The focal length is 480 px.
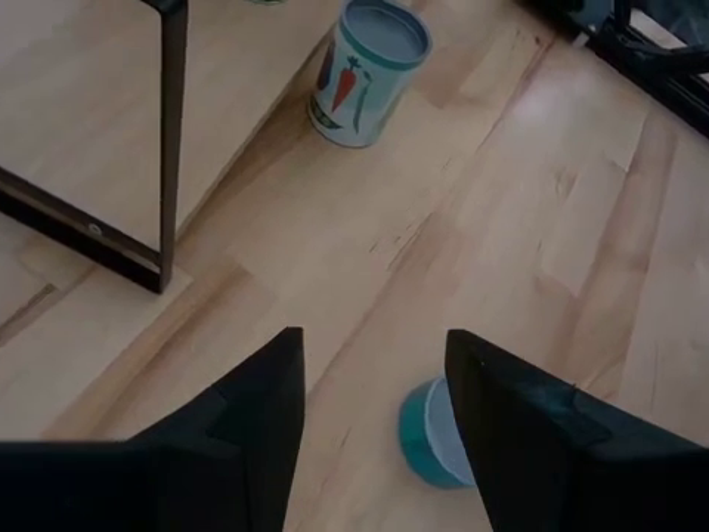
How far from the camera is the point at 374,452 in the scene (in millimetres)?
272

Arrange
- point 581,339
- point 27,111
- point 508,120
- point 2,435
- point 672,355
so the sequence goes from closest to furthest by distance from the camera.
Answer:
point 2,435, point 27,111, point 581,339, point 672,355, point 508,120

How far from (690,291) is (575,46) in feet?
1.047

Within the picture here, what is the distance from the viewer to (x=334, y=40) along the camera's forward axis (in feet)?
1.063

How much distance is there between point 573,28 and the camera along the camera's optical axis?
0.577 m

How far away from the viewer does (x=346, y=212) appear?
34.2cm

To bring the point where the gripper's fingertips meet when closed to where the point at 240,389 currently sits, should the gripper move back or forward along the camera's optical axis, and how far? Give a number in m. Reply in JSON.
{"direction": "back", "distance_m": 0.038}

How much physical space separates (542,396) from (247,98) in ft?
0.887

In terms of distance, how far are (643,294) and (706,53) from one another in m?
0.332

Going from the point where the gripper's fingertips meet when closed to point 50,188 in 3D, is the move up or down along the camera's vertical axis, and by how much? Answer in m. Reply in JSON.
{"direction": "up", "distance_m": 0.057}

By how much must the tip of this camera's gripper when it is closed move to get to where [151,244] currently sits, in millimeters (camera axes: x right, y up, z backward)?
(-106, 31, -121)

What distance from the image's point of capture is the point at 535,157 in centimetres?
45.1

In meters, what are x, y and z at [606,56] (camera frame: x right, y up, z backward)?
(0.304, 0.253, -0.586)

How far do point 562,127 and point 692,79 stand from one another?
0.236 m

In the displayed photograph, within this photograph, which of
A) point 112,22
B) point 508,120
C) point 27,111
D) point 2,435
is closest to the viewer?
point 2,435

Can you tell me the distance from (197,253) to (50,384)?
0.103 metres

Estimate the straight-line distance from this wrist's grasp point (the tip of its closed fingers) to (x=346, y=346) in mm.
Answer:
188

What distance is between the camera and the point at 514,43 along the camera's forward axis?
0.533m

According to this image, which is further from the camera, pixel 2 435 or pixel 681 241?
pixel 681 241

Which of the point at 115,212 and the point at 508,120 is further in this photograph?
the point at 508,120

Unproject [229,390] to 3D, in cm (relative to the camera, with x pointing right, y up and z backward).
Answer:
(-1.9, -1.9, -7.2)

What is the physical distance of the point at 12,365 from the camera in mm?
225

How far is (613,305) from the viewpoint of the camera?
15.67 inches

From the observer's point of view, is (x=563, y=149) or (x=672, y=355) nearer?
(x=672, y=355)

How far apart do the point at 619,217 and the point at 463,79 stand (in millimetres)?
198

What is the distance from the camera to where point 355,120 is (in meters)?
0.350

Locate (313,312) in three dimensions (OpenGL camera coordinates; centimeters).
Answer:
(-2.6, -2.9, -29.7)
